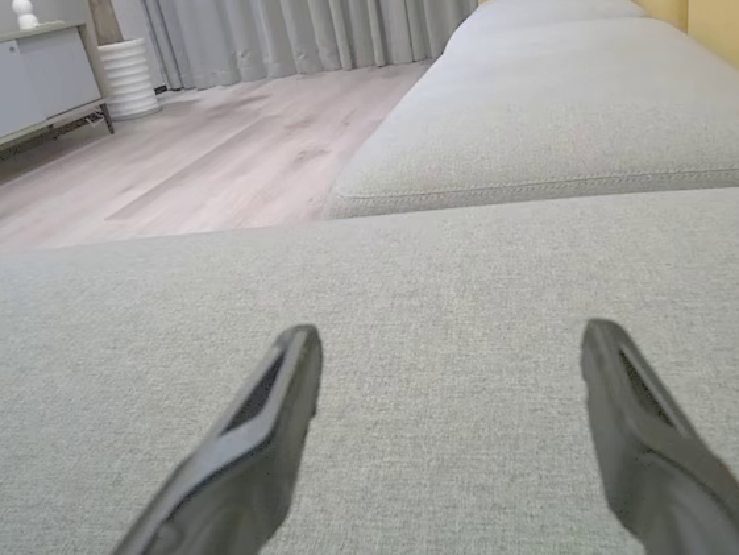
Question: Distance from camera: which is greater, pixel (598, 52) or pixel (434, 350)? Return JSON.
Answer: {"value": "pixel (598, 52)"}

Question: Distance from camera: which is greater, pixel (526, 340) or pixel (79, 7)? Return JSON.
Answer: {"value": "pixel (79, 7)"}

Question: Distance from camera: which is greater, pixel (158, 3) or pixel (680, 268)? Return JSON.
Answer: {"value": "pixel (158, 3)"}

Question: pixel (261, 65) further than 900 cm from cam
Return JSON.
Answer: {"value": false}

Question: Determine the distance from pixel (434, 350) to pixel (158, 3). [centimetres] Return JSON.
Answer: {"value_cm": 420.3}

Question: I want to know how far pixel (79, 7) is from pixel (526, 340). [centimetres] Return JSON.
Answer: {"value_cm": 378.8}

